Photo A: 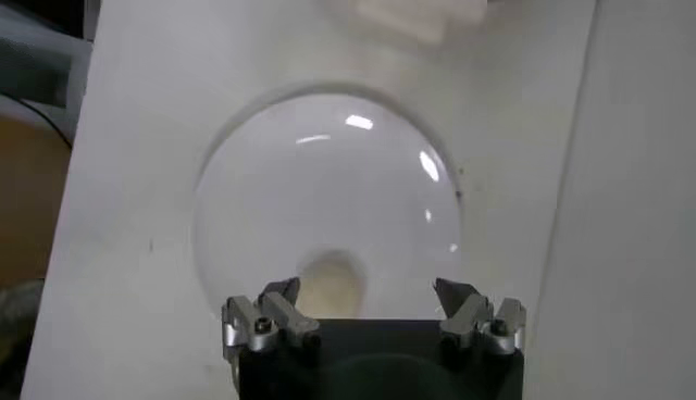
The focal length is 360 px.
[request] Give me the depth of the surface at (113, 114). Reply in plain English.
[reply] 0.387m, roughly.
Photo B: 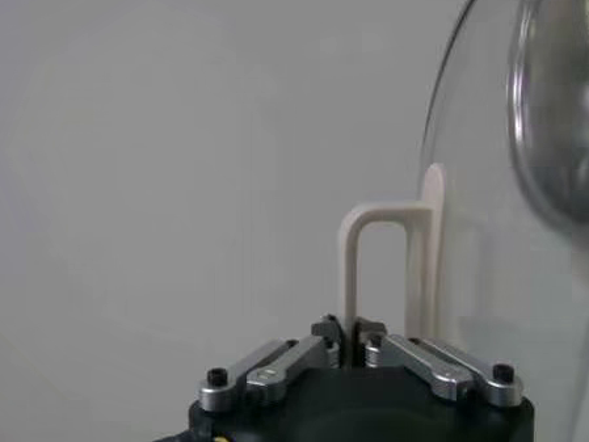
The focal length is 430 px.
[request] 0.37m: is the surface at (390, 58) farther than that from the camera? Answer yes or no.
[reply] Yes
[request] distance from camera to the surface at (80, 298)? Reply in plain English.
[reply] That's 0.567m.
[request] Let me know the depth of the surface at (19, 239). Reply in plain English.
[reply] Its depth is about 0.562m.
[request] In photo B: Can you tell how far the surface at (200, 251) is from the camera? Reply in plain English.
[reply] About 0.546m from the camera.
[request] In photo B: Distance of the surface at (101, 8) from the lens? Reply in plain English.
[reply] Roughly 0.513m from the viewpoint.
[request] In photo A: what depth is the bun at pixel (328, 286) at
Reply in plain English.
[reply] 0.430m, roughly.
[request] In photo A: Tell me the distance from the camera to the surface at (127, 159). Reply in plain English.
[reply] 0.391m, roughly.
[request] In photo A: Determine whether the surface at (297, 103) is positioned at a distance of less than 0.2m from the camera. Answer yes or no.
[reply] No
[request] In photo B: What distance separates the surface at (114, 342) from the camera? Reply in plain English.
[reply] 0.574m, roughly.
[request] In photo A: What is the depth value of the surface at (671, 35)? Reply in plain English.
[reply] It's about 0.387m away.
